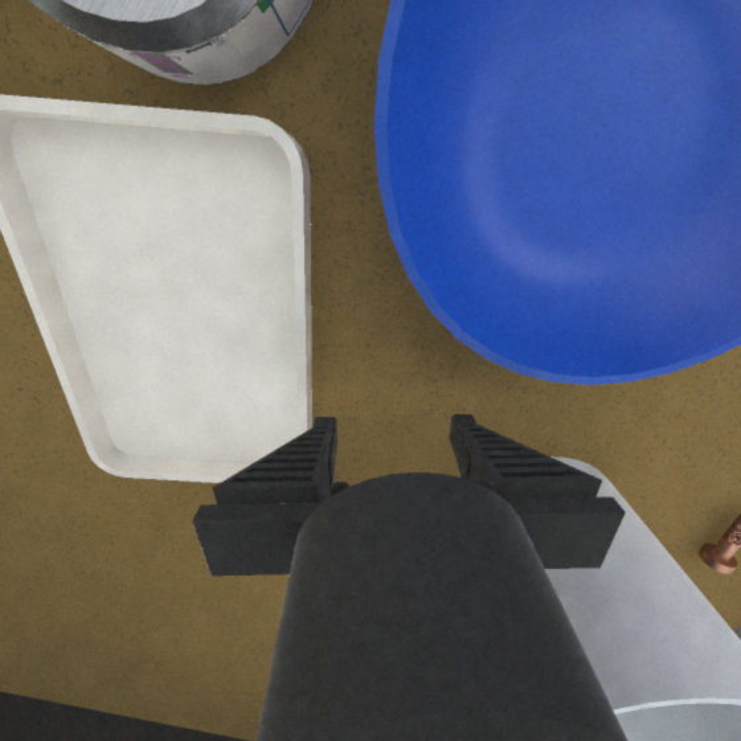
### How far are the gripper fingertips from the bolt (cm)? Tell me briefly.
About 21.2 cm.

### How far in front of the tool tip does the bowl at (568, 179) sit along the gripper's axis, ignoring sideways offset (cm)? Tell me briefly.
About 1.9 cm, forward only.

### Please give the horizontal and the vertical move that line up the jaws with the mug. [cm] Tell me briefly.
Approximately 7.6 cm to the right and 3.7 cm down.

### Looking at the gripper, is the tray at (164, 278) off to its left or its right? Tell me briefly.
Easy: left.

### Measure how far the surface at (740, 15) is from the gripper's fingertips. [cm] Answer in a sentence.
I'd put it at 16.0 cm.

### Determine the vertical component, in the gripper camera image, of the bowl's offset from the gripper's pointing line. [cm] Tell me briefly.
About 8.8 cm up.

### From the end effector's own viewpoint, up or down to point at the tray? Answer in a sentence.
Shift up, then it points at the tray.

### I'm trying to aim at the surface at (119, 361) — tell me the sideways and up/down shift. [cm] Answer in a sentence.
The offset is 11.9 cm to the left and 1.8 cm up.

